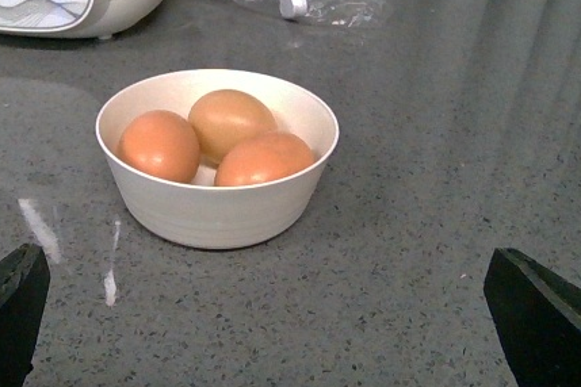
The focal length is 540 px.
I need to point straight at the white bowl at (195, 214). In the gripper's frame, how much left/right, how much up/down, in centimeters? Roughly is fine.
Move the gripper 2 cm left and 8 cm down.

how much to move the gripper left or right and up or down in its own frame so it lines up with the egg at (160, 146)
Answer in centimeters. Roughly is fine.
To line the gripper up with the egg at (160, 146) in its own frame, it should move 3 cm left and 7 cm down.

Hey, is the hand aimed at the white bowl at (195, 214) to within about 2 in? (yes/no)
No

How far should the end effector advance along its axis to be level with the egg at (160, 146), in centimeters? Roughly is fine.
15 cm in the pointing direction.

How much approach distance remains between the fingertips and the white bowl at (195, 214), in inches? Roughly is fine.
4 in more.

